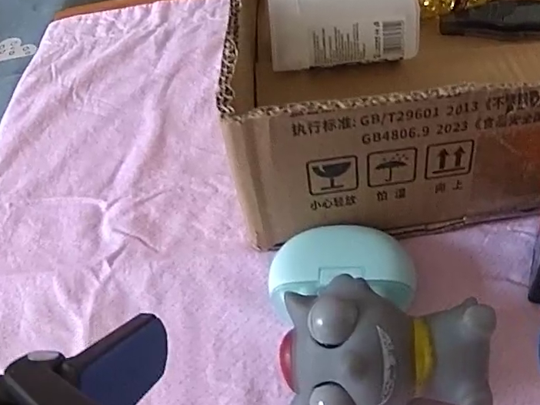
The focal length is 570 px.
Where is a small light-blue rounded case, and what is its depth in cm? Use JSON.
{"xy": [311, 259], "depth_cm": 22.8}
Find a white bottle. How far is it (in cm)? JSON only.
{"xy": [361, 19], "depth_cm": 30.1}
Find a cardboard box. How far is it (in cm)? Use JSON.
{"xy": [443, 137], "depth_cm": 22.2}
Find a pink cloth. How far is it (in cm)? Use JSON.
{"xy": [101, 213], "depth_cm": 27.4}
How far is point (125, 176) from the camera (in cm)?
29.1
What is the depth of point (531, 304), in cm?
23.4
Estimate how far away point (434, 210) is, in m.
0.25
